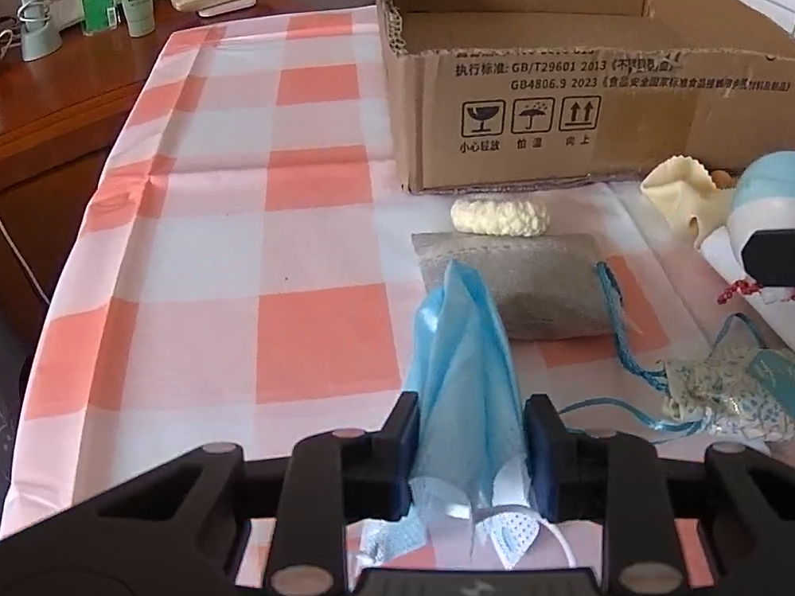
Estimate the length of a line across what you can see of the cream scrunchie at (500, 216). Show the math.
Actual size ≈ 4.3 cm
Edges: (450, 216), (549, 219)
Size in the image = √((549 − 450)² + (219 − 216)²) = 99 px
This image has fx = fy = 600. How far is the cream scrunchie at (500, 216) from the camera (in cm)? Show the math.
Distance from the camera = focal length × actual size / size in the image = 600 × 4.3 / 99 = 26.1 cm
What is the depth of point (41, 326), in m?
0.562
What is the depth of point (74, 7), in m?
0.597
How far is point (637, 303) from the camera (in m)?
0.256
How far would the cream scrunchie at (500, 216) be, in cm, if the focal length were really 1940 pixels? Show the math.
Distance from the camera = focal length × actual size / size in the image = 1940 × 4.3 / 99 = 84.3 cm
